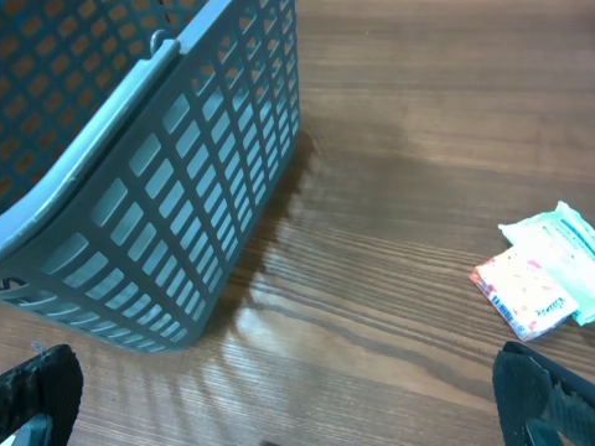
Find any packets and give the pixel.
column 568, row 265
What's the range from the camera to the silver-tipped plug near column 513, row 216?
This image doesn't seem to have a silver-tipped plug in it.
